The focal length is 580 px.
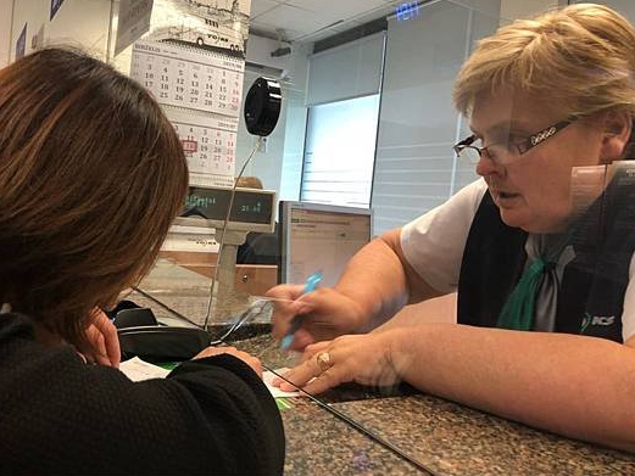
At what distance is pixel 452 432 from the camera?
577mm

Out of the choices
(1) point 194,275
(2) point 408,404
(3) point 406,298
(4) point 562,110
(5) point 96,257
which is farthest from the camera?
(1) point 194,275

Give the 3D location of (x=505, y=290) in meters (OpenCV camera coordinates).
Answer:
(0.30, 0.08, 0.93)

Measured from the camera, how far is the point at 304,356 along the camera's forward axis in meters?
0.78

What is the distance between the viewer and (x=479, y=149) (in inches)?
38.1

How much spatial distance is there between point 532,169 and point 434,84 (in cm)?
65

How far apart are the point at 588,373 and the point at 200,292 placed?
89 cm

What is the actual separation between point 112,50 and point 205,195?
1.27 feet

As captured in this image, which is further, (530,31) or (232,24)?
(232,24)

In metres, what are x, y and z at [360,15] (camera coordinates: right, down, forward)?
(0.14, -0.74, 1.91)

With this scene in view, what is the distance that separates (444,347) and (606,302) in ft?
0.75

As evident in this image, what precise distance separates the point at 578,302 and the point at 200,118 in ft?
2.86

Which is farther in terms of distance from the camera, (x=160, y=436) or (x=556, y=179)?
(x=556, y=179)

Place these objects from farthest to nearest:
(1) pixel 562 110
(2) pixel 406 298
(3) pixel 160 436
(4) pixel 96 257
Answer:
(2) pixel 406 298 → (1) pixel 562 110 → (4) pixel 96 257 → (3) pixel 160 436

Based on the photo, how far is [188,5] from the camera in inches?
48.1

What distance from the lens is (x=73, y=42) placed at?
28.3 inches

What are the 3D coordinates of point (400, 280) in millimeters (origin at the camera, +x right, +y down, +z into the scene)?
(163, 84, 1137)

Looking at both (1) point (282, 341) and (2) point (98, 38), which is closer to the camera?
(1) point (282, 341)

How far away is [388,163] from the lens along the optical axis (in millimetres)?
1870

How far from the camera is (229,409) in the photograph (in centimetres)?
44

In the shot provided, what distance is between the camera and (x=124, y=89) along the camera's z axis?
1.89 ft

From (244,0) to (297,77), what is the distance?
272 millimetres

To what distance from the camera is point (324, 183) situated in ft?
5.59
